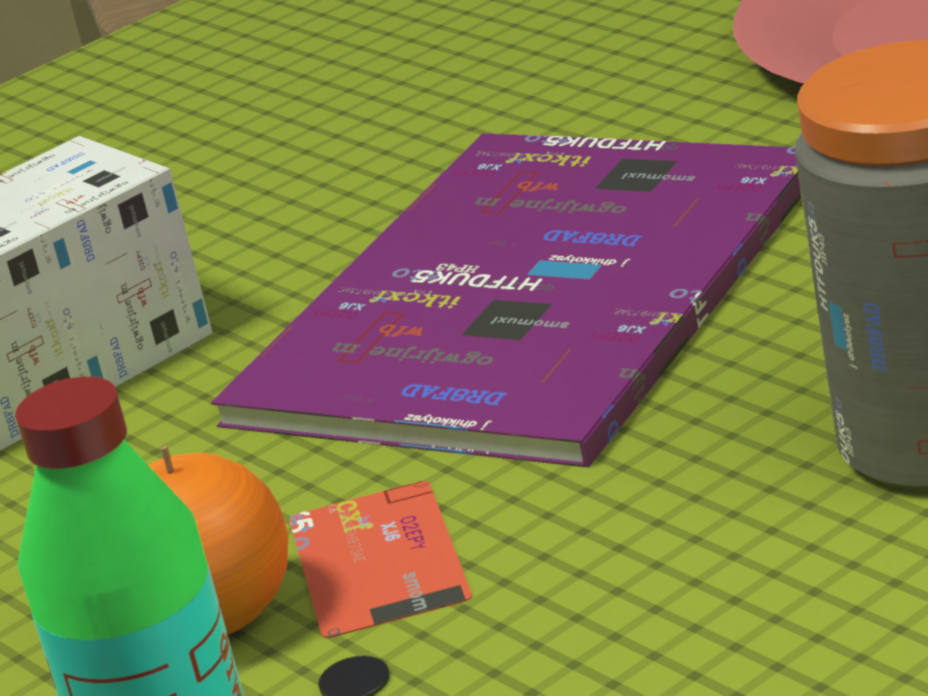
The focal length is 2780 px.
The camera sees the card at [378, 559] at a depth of 100 cm.
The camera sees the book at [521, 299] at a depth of 113 cm.
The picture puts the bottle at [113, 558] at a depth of 80 cm.
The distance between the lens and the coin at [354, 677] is 94 cm.
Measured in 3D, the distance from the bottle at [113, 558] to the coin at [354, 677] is 16 cm.
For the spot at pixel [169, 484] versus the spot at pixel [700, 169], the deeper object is the spot at pixel [700, 169].
